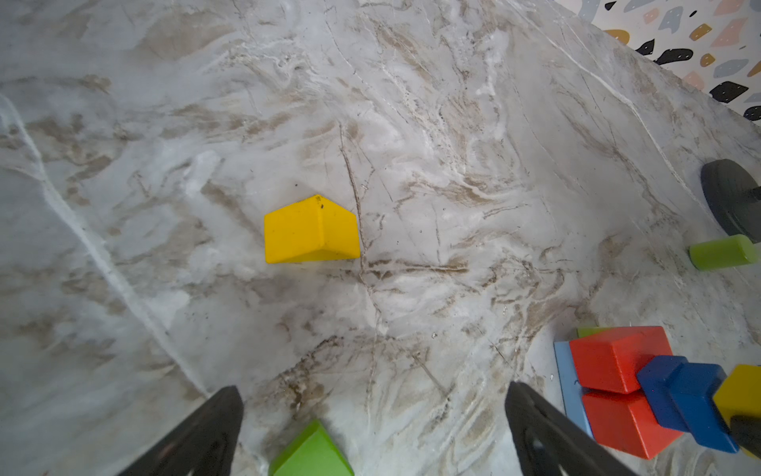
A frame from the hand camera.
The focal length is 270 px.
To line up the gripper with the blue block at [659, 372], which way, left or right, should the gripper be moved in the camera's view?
right
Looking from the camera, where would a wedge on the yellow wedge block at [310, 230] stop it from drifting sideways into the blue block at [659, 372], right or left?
right
